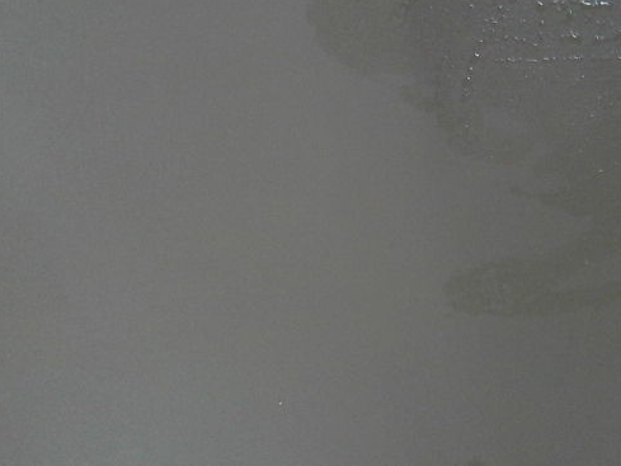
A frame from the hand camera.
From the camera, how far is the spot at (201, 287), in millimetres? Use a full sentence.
Seen from the camera, the spot at (201, 287) lies at a depth of 341 mm.
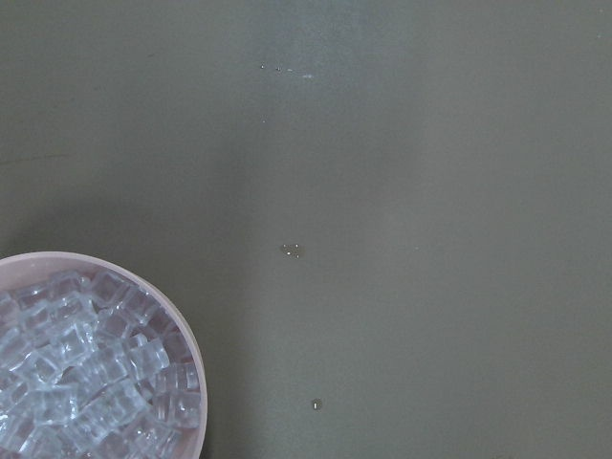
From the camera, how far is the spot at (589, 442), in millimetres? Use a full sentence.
Seen from the camera, the spot at (589, 442) lies at a depth of 390 mm.
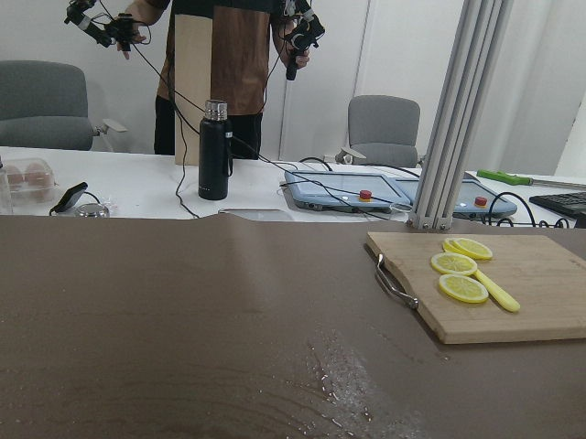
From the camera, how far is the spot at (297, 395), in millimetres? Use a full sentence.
Seen from the camera, the spot at (297, 395) lies at a depth of 368 mm.
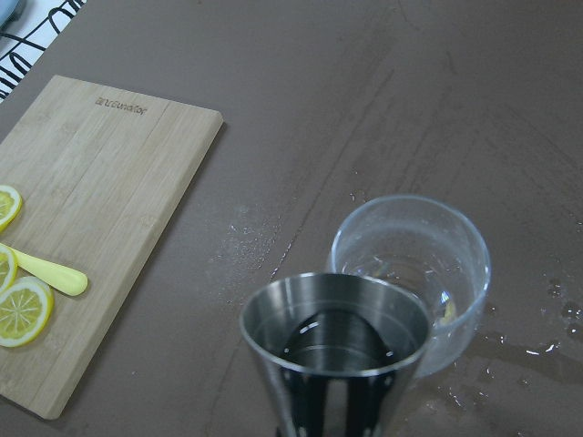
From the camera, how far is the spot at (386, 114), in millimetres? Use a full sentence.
Seen from the camera, the spot at (386, 114) lies at a depth of 446 mm.
